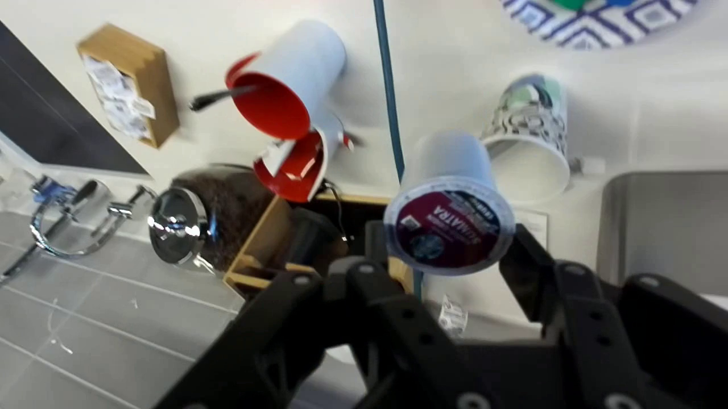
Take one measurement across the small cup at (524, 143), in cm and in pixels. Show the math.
Physical size ≈ 12.3 cm
Opposite edges: (521, 77), (527, 203)
Apparent size = √((527 - 521)² + (203 - 77)²) = 126 px
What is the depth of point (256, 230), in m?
0.723
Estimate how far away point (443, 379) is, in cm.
7.4
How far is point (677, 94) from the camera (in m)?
0.376
